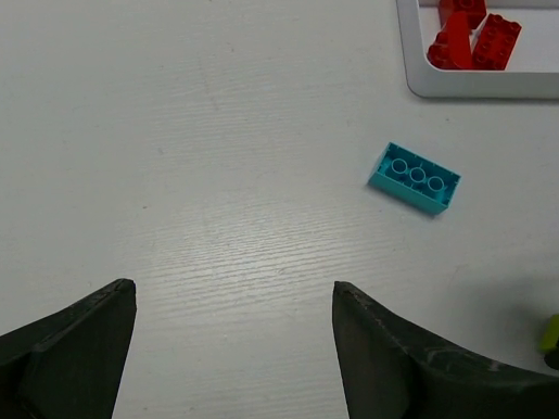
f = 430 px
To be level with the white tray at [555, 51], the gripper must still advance 32 centimetres.
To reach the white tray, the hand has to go right.
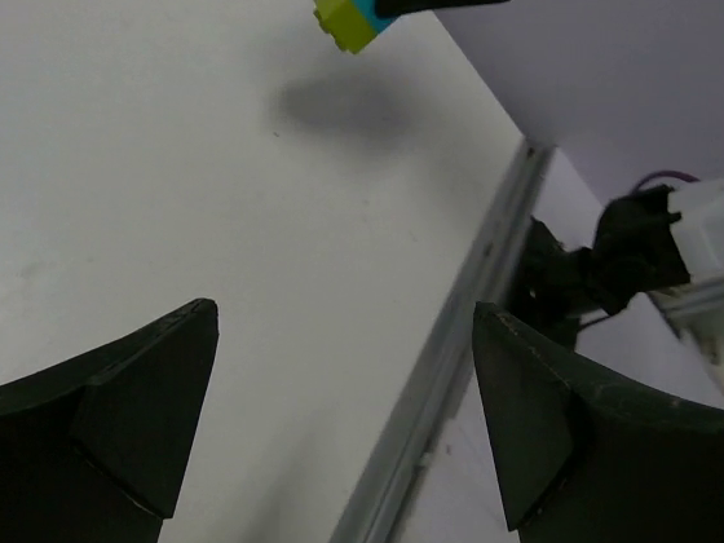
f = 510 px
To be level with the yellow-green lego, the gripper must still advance 22 centimetres.
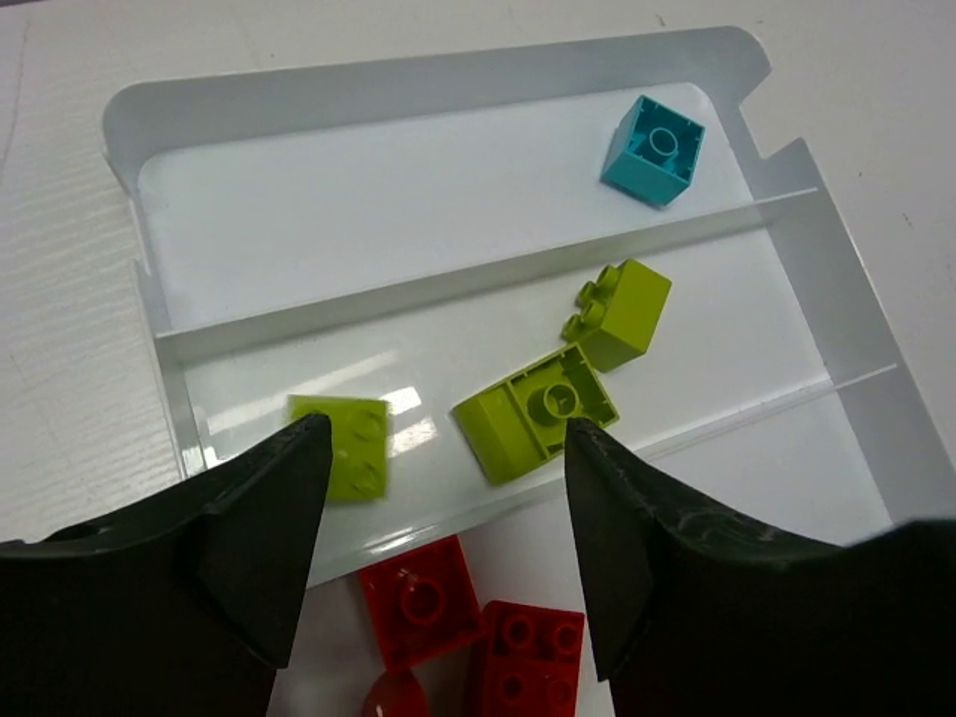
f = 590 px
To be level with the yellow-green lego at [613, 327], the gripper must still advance 6 centimetres.
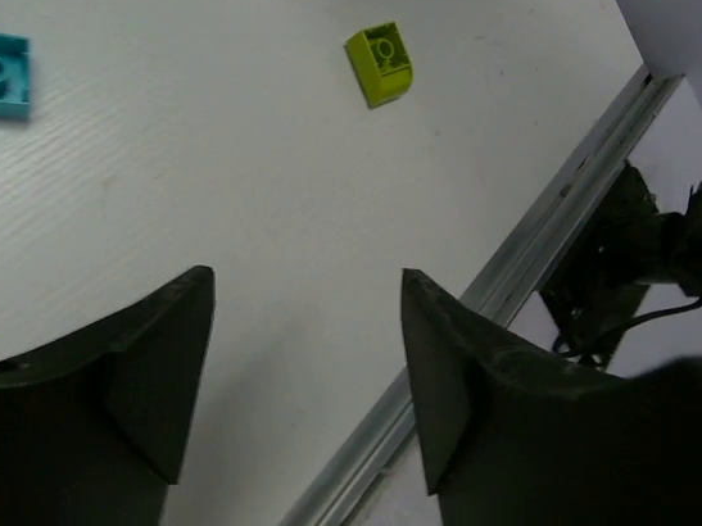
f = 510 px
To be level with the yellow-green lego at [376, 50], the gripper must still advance 22 centimetres.
